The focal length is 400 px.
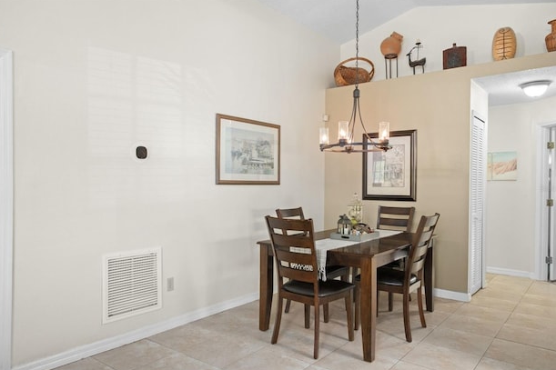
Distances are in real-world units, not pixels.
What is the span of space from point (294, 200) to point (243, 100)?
54.1 inches

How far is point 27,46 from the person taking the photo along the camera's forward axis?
2629 mm

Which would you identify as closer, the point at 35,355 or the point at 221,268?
the point at 35,355

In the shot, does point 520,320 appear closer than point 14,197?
No

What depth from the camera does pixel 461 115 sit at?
4.32 metres

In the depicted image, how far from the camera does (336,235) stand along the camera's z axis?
359cm

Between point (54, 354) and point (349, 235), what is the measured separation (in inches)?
93.9

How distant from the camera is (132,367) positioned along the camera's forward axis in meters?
2.73

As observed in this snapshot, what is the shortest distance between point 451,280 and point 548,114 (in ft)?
8.38

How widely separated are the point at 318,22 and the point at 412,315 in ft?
11.6

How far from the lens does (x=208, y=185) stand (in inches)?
151

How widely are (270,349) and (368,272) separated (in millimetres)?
948

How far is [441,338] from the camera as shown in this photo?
324 centimetres

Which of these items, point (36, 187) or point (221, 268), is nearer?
point (36, 187)

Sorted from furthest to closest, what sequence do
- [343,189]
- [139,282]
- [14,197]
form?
[343,189] → [139,282] → [14,197]

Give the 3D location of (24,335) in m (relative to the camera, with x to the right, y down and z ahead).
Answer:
(-1.64, 0.97, 2.61)

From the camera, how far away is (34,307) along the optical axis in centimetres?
266

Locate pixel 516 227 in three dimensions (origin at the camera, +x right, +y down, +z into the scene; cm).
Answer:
(321, 58, 542)

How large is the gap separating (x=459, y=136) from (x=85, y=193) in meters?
3.68

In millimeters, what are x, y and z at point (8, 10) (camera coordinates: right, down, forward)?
(-1678, -1089, 2542)

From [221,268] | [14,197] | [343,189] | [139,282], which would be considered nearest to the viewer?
[14,197]

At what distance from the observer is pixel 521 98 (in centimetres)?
504

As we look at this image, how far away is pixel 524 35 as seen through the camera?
428 cm
